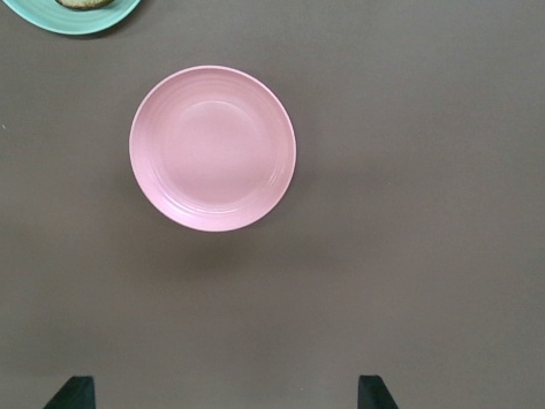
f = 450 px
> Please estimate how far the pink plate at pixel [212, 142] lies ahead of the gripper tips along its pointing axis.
Along the tool axis, the pink plate at pixel [212, 142] sits beyond the tool tip by 39.9 cm.
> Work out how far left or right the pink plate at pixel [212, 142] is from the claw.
The horizontal offset in the image from the tool tip to the pink plate at pixel [212, 142] is 4.4 cm left.
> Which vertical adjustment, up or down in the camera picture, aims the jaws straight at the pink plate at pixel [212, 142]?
To point straight at the pink plate at pixel [212, 142], the robot's hand shifts in its camera picture up.
